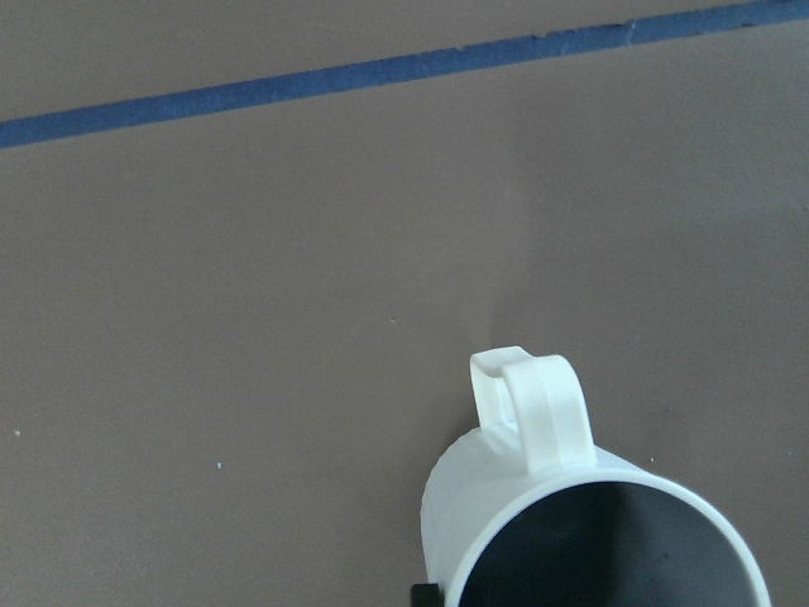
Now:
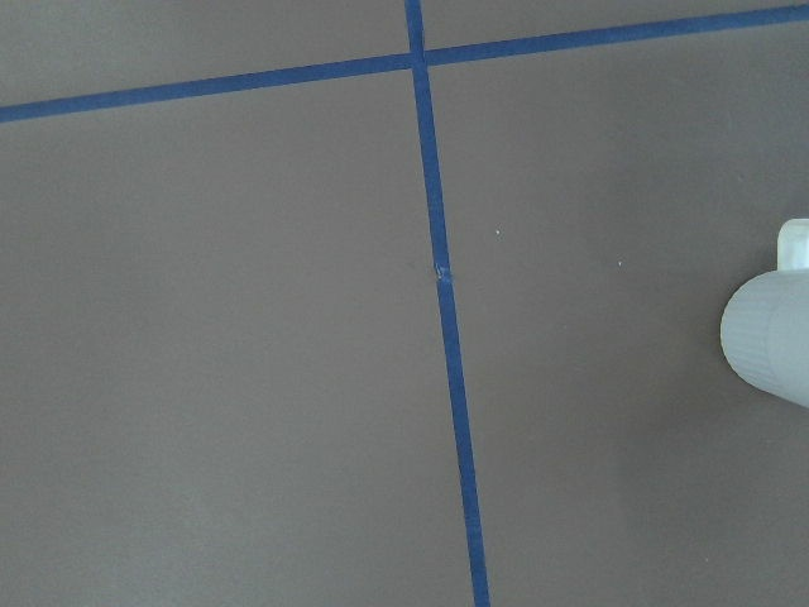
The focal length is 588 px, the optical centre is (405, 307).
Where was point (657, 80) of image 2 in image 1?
[255, 176]
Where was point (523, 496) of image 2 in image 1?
out of view
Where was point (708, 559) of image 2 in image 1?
out of view
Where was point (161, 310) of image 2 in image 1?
out of view
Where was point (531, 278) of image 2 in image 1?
[86, 502]
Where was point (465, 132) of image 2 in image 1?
out of view
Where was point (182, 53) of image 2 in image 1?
out of view
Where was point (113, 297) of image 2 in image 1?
out of view
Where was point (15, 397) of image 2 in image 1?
out of view
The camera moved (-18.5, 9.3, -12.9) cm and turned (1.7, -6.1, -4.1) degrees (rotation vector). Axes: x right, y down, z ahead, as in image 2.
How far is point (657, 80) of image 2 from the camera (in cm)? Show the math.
Same point in image 1: (255, 176)
Lens distortion: small
Corrected for the turn = (255, 176) rotated by (-1.7, 6.1, 4.1) degrees = (330, 189)
Disparity in x = 330 − 657 = -327 px
Pixels from centre = 330 − 405 = -75 px
Depth = (focal length × move right − pixels from centre × move ahead) / disparity = (588 × (-18.5) − (-75) × (-12.9)) / (-327) = (-10878 − 967.5) / (-327) = -11845.5 / (-327) = 36.2 cm
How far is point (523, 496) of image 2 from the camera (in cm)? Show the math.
Same point in image 1: out of view, so can't triangulate
Depth ≈ 37.7 cm
